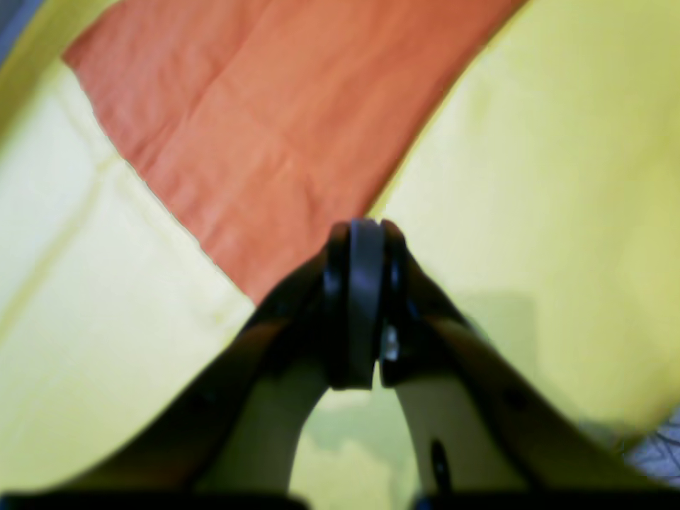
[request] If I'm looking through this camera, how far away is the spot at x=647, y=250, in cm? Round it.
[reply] Around 15cm
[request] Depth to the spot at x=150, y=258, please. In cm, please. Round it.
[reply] Around 28cm
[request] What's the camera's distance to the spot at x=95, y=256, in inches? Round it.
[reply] Around 12in
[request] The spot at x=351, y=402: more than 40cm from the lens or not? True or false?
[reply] False
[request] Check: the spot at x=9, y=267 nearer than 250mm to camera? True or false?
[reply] False
